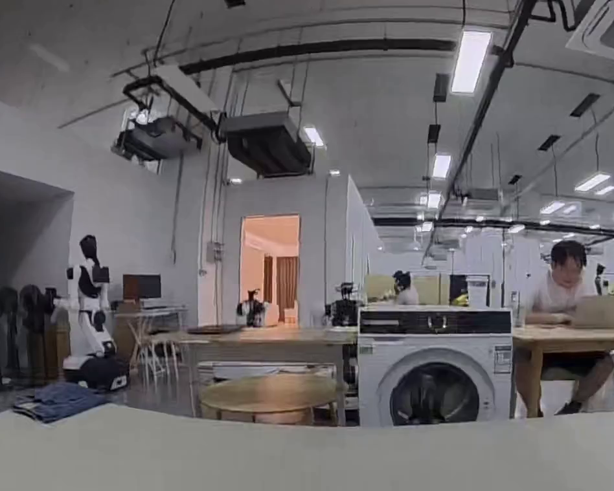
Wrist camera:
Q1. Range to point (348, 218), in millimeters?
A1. 6642 mm.

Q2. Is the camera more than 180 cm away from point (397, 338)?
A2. No.

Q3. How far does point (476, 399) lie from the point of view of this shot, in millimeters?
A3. 1161 mm.

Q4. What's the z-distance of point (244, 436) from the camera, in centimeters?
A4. 78.6 cm.

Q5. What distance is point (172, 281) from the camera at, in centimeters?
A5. 614.9 cm.

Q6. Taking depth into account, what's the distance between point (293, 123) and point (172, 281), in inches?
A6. 124.2 in.

